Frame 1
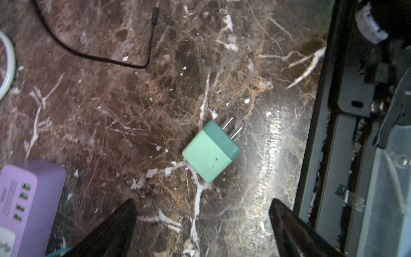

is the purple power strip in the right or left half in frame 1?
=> Left.
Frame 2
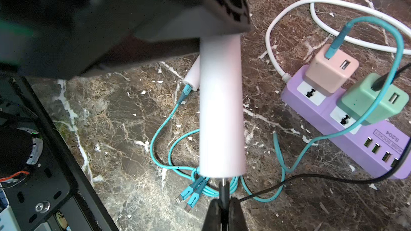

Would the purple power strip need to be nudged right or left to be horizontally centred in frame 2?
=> Left.
